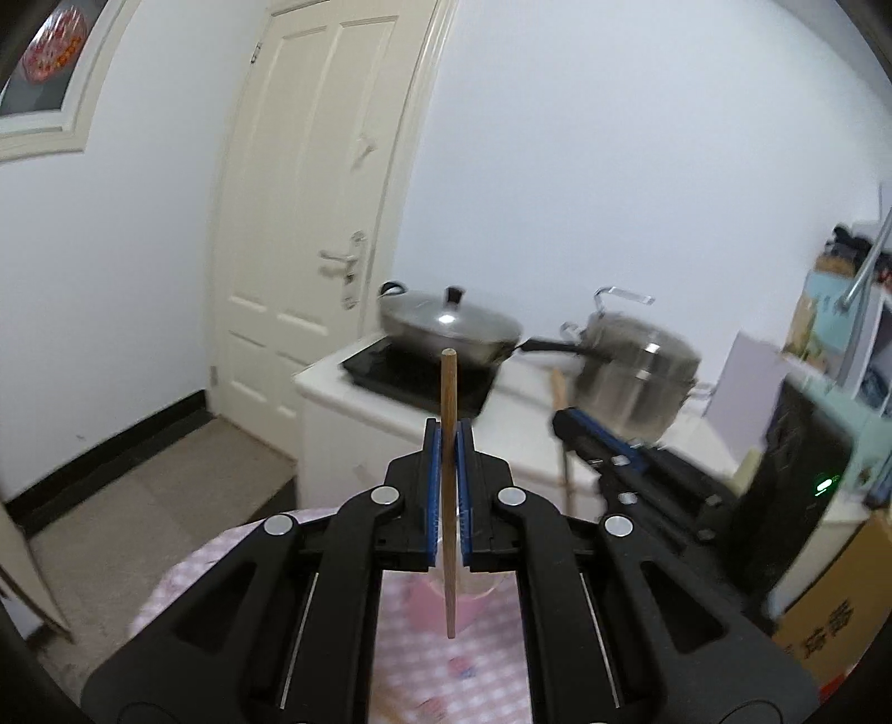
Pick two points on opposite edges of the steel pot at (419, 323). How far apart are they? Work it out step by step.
True size ~ 29.1 cm
Edges: (378, 312), (519, 336)
Apparent size = sqrt((519 - 378)**2 + (336 - 312)**2) = 143 px
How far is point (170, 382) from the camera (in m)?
1.240
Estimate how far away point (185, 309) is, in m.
1.240
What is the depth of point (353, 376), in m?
0.627
